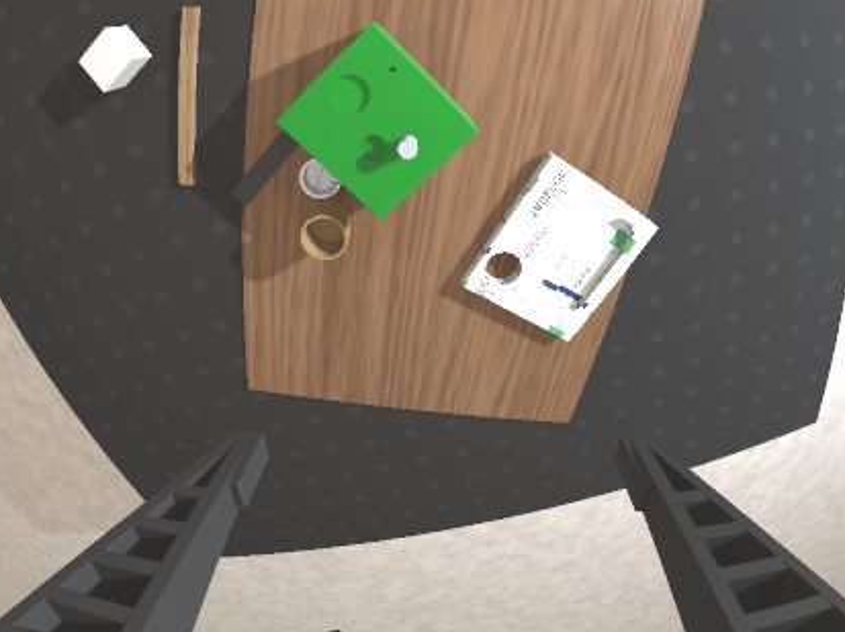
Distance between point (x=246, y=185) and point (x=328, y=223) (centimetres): 7.6
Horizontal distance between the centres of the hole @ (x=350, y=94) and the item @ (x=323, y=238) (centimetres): 11.5
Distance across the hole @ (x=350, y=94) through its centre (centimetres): 2.7
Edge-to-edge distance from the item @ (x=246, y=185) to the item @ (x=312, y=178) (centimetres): 1.4
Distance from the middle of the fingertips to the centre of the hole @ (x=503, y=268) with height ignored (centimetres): 12.9
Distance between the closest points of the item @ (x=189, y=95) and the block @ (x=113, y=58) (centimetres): 2.8
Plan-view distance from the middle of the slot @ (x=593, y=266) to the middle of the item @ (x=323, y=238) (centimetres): 22.9
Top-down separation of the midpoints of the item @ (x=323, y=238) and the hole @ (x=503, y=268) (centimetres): 15.1
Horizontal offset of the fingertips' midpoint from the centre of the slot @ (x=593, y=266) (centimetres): 18.3
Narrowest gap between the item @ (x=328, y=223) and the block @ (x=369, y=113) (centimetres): 2.8
